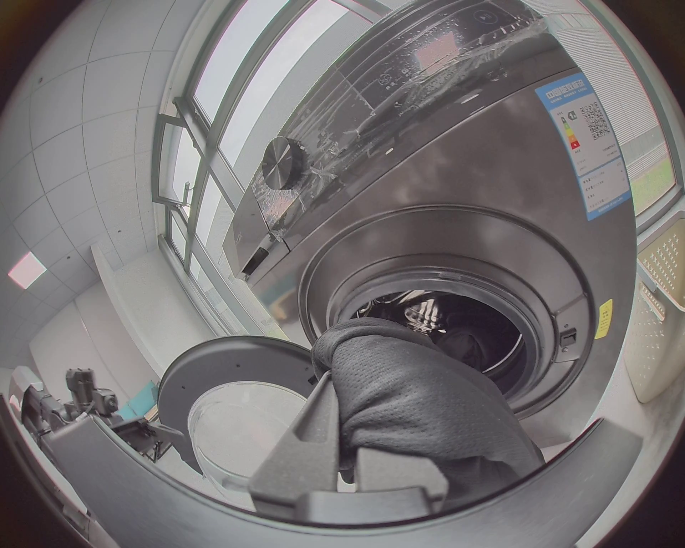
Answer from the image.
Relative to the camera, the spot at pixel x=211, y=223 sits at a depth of 6 ft.
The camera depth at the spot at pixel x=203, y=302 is 10 ft.
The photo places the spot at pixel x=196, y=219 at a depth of 6 ft.
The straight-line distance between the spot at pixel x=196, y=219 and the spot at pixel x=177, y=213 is 2 ft.
